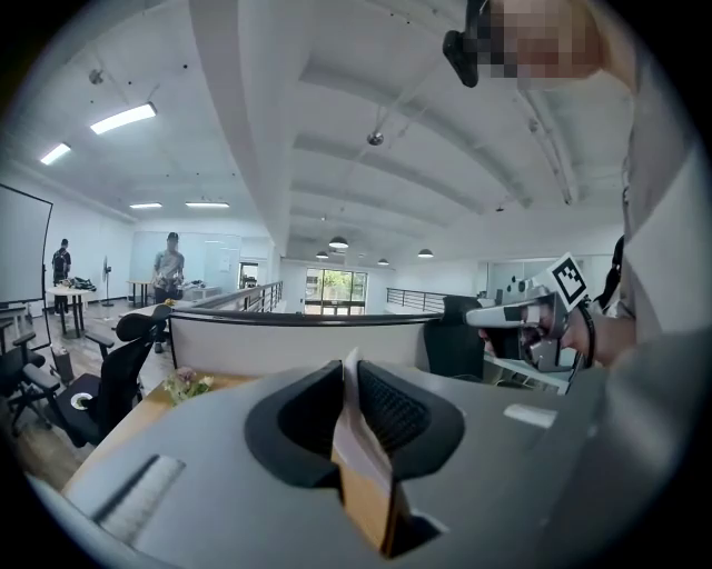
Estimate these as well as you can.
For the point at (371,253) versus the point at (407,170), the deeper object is the point at (371,253).
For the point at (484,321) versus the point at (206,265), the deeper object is the point at (206,265).
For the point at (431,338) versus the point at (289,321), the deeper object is the point at (431,338).
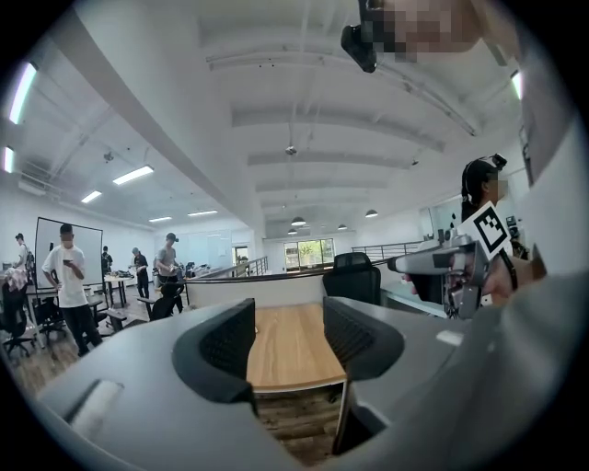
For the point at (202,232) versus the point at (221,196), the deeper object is the point at (202,232).
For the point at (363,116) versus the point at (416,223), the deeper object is the point at (416,223).
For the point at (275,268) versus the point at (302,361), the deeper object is the point at (275,268).
